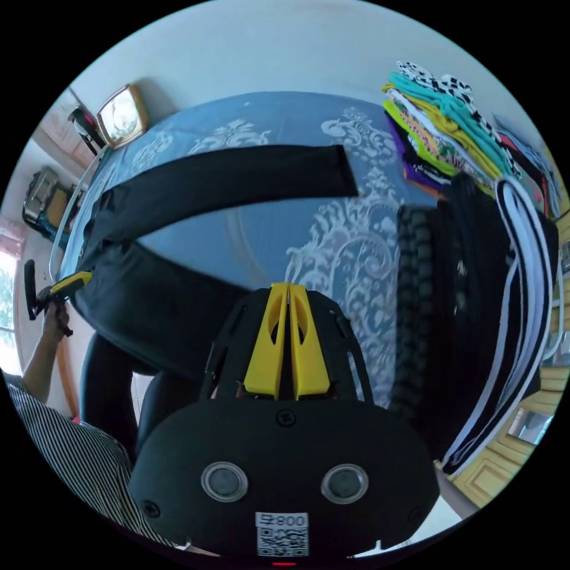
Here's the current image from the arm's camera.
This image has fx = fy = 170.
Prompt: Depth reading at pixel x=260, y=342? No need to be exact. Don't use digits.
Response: eight centimetres

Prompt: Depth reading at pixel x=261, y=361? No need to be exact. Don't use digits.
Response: seven centimetres

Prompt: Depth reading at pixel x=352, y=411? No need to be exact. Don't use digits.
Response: five centimetres

